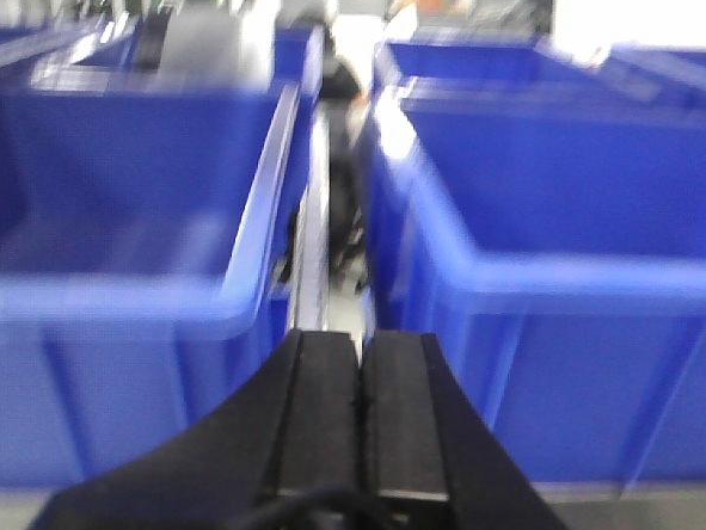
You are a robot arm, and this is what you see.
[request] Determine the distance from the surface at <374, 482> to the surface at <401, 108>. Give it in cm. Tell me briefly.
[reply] approx 53.8 cm
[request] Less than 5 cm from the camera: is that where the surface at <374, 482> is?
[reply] no
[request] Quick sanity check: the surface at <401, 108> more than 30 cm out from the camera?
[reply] yes
